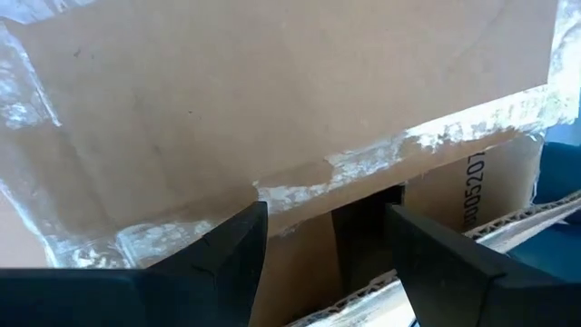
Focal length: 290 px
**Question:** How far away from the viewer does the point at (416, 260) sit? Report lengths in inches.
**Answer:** Roughly 3 inches.

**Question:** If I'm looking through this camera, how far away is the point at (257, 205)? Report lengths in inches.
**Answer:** Maybe 4 inches.

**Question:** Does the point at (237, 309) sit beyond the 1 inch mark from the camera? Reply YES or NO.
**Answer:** YES.

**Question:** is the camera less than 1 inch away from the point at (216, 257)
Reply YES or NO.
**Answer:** NO.

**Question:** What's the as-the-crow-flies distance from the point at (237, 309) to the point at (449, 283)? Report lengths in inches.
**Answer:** Roughly 2 inches in a straight line.

